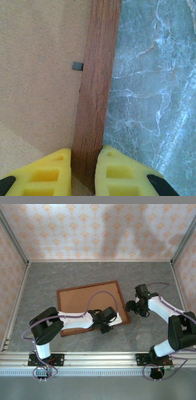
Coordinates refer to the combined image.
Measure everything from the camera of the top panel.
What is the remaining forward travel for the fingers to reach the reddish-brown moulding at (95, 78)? 0.6 inches
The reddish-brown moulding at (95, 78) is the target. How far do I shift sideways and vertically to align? right: 0.2 inches, up: 1.6 inches
